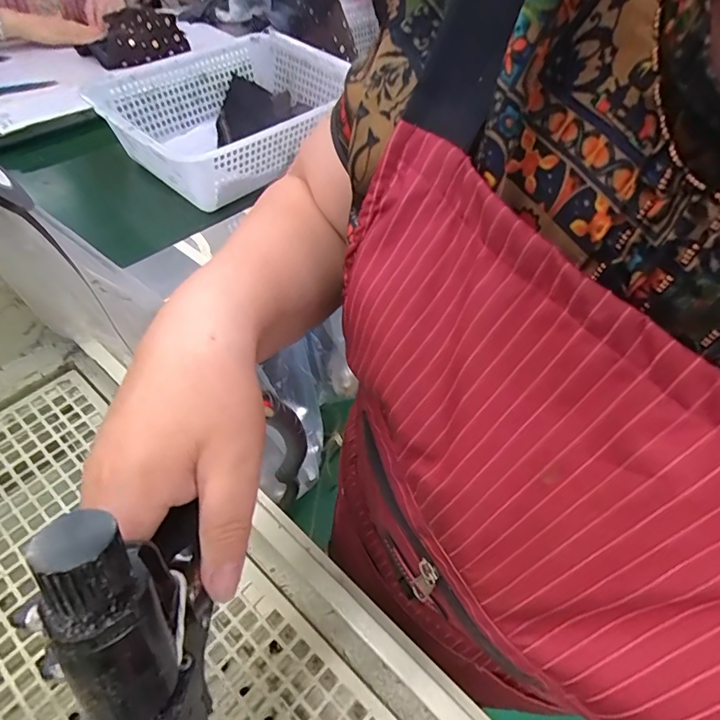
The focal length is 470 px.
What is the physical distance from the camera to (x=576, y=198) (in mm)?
166

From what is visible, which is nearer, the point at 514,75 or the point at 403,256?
the point at 514,75

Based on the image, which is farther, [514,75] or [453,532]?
[453,532]

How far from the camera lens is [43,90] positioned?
2.886 feet

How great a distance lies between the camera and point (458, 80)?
0.186m

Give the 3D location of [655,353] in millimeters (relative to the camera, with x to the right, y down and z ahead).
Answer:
(87, -2, 138)

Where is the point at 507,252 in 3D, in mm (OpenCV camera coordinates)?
(52, -38, 166)

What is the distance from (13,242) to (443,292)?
32.5cm

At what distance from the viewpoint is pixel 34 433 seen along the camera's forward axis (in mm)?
420

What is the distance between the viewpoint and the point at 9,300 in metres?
0.429

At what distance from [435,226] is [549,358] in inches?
2.78

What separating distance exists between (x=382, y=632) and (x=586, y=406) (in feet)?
0.785

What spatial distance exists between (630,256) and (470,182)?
62 millimetres

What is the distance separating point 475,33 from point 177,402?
182 mm

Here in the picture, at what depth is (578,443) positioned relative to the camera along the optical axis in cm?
16.4

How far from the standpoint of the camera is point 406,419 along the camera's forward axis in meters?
0.210

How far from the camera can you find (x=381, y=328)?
0.703 ft

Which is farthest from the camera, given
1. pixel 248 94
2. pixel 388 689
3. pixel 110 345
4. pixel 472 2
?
pixel 248 94

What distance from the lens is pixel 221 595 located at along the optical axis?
188 mm

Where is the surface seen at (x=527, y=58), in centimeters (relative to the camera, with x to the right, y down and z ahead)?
(5.6, -10.0, 15.6)

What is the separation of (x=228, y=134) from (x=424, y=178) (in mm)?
844

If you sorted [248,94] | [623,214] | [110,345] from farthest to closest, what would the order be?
[248,94]
[110,345]
[623,214]

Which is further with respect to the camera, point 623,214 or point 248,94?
point 248,94
